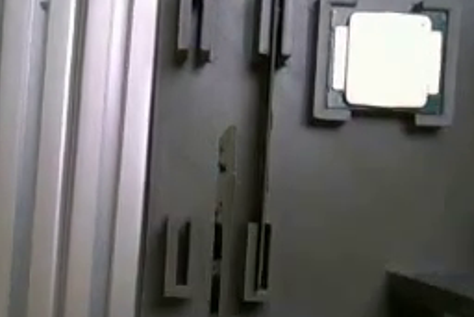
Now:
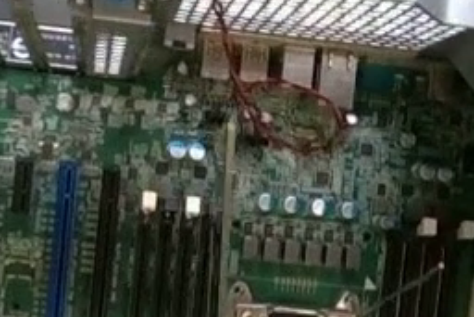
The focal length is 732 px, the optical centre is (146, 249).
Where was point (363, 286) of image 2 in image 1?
out of view
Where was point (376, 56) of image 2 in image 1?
out of view
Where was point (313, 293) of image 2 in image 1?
out of view
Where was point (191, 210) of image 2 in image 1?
out of view
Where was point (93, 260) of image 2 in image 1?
out of view
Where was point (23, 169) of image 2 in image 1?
out of view
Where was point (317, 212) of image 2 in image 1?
out of view
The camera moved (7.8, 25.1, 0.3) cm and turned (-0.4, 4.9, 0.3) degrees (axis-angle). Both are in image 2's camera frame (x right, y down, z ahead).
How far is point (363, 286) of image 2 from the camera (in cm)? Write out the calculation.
Same point in image 1: out of view, so can't triangulate
Depth by eye ≈ 36.7 cm
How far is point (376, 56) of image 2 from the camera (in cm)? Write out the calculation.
Same point in image 1: out of view, so can't triangulate
Depth by eye ≈ 34.0 cm
